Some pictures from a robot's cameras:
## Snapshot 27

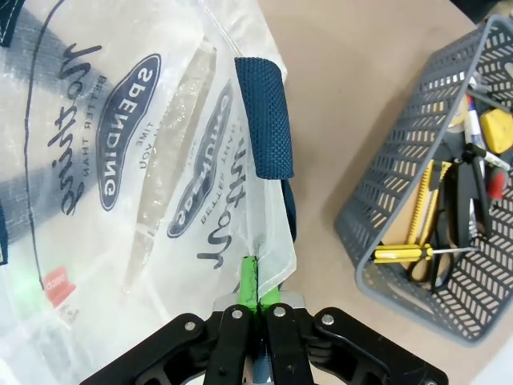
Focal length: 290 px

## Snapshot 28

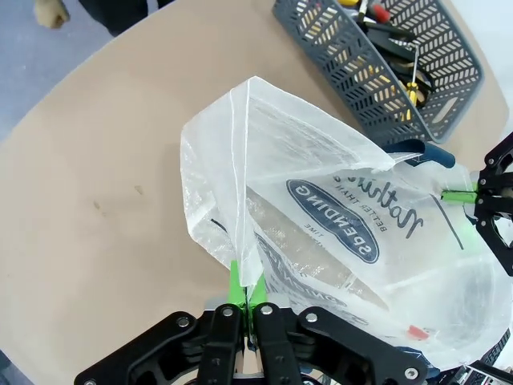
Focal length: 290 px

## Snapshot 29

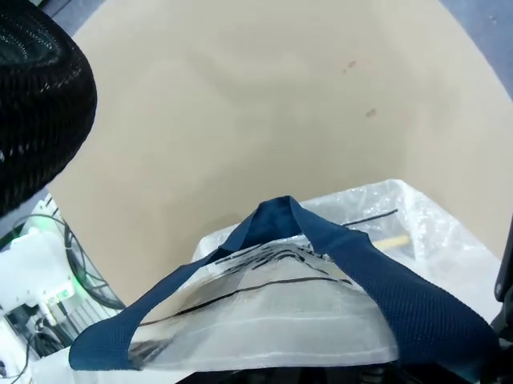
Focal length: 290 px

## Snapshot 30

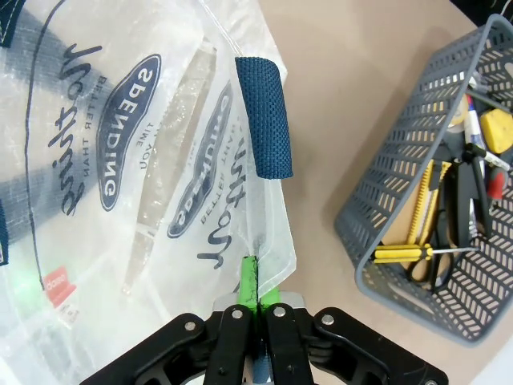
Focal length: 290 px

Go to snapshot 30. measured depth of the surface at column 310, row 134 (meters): 0.291
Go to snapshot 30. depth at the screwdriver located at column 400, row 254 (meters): 0.281
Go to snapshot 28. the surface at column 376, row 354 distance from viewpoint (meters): 0.075
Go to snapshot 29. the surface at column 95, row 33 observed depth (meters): 0.264
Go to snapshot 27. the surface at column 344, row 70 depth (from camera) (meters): 0.276
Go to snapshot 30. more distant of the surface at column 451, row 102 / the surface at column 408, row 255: surface at column 408, row 255
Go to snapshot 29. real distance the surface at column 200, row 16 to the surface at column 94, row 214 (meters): 0.265
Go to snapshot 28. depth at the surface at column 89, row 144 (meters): 0.327
